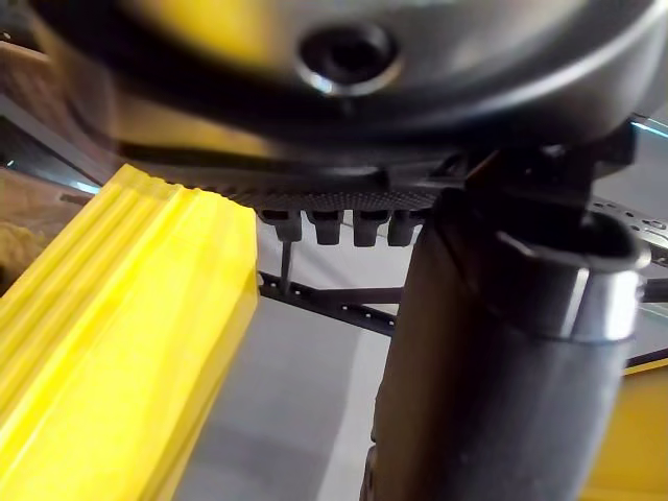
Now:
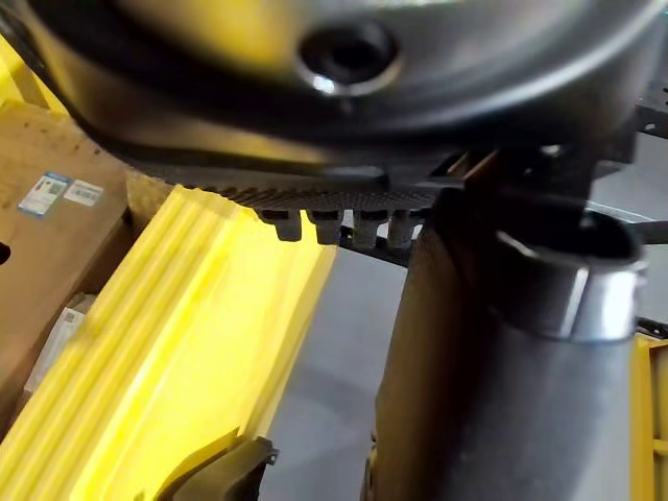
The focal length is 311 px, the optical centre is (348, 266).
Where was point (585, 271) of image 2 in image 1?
on the gripper
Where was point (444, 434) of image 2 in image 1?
on the gripper
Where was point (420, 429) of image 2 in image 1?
on the gripper
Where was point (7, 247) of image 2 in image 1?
out of view
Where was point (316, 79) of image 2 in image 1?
moved
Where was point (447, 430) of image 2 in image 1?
on the gripper
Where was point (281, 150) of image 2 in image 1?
moved
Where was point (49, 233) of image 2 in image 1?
out of view
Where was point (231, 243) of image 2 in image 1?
[85, 334]
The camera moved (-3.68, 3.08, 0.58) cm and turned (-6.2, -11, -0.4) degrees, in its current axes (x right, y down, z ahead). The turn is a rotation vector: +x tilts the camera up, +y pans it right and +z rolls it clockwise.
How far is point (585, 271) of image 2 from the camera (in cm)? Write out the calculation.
In image 1: it moves with the camera, so can't triangulate
Estimated depth ≈ 3.9 cm
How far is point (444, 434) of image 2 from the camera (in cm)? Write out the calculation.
In image 1: it moves with the camera, so can't triangulate
Estimated depth ≈ 5.2 cm
